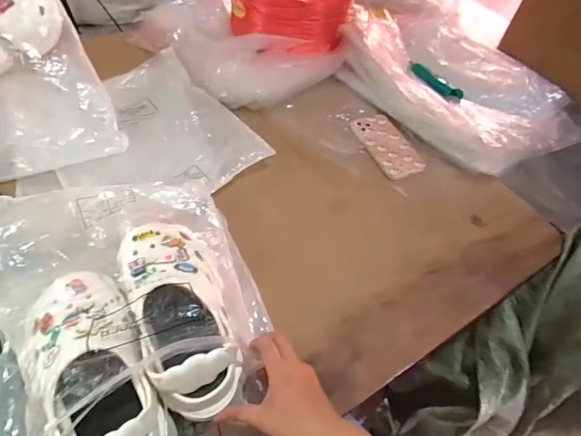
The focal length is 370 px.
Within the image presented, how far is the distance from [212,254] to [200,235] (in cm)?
4.4

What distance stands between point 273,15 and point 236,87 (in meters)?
0.206

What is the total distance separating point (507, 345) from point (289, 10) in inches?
29.89

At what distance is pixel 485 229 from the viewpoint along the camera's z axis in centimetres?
62.5

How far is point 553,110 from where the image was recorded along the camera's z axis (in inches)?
28.70

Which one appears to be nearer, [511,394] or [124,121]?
[511,394]

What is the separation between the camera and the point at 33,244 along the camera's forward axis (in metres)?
0.474

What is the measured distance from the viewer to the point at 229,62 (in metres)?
0.724

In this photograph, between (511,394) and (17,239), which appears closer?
(17,239)

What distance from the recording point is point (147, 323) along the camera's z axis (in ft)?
1.321

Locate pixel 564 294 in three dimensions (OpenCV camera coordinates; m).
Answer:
(0.411, 0.115, 0.558)

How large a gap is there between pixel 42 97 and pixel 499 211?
80.7 centimetres

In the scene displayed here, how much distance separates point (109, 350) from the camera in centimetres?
37.7

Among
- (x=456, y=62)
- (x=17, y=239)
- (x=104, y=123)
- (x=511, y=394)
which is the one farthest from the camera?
(x=456, y=62)

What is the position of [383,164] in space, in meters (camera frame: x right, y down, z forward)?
(0.165, -0.096, 0.666)

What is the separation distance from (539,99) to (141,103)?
79.7 centimetres

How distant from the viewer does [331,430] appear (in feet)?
1.216

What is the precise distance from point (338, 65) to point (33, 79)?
1.920 ft

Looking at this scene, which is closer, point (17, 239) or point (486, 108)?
point (17, 239)

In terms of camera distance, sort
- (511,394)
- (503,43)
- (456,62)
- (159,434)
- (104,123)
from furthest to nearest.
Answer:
1. (503,43)
2. (456,62)
3. (104,123)
4. (511,394)
5. (159,434)

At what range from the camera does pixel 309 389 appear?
392 mm

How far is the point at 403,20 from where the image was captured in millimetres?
912

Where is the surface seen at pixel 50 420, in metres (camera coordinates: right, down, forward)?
(-0.228, 0.192, 0.354)
